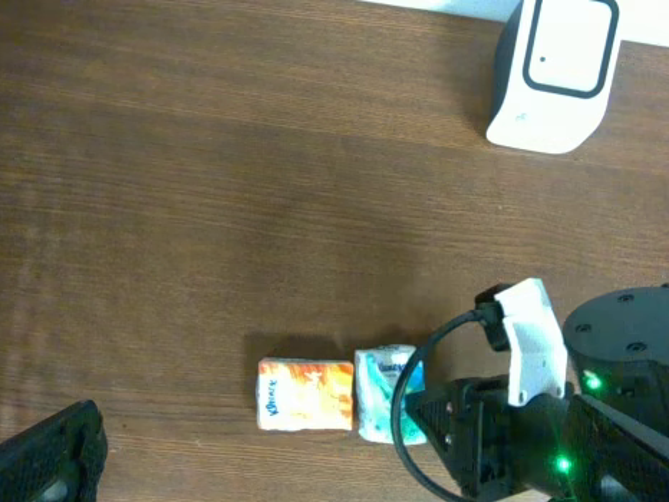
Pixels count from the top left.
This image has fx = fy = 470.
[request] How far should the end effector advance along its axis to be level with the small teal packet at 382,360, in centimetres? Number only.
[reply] 22.7
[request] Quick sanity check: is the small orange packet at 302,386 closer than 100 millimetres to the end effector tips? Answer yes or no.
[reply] no
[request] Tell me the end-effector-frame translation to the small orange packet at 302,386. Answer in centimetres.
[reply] 2.8 to the left, 17.5 down, 21.1 forward
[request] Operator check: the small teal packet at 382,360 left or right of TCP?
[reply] right
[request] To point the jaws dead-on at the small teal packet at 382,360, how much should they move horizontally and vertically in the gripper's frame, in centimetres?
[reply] 3.5 to the right, 16.3 down
